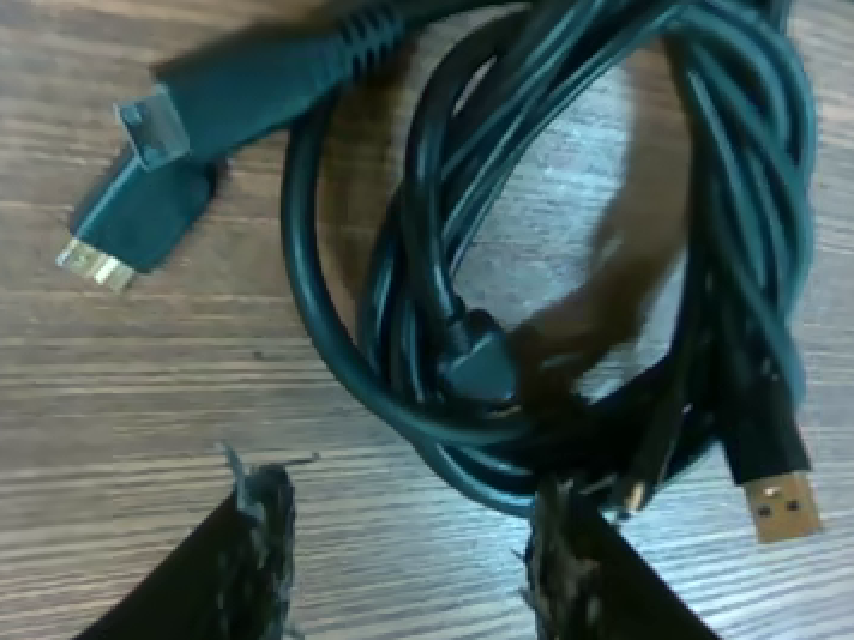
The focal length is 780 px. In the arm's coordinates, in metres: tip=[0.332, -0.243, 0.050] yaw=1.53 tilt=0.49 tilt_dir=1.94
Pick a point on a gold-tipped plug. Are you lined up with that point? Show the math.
Gold-tipped plug: pixel (97, 267)
Where the gripper would land: (273, 333)
Offset right in the picture ≈ -0.030 m
Offset up in the picture ≈ 0.018 m
Picture right, in the arm's axes = (cos(yaw), sin(yaw)) = (cos(1.53), sin(1.53)) = (0.041, 0.999)
Picture up, in the arm's axes = (-sin(yaw), cos(yaw)) = (-0.999, 0.041)
Move = offset right · picture right + offset up · picture up = -0.030 · (0.041, 0.999) + 0.018 · (-0.999, 0.041) = (-0.019, -0.029) m
Target = tip + move = (0.332, -0.243) + (-0.019, -0.029) = (0.313, -0.272) m
Length of the move = √((-0.019)² + (-0.029)²) = 0.035 m
Lined up (within 0.02 m)? 0.035 ≥ 0.02, so no
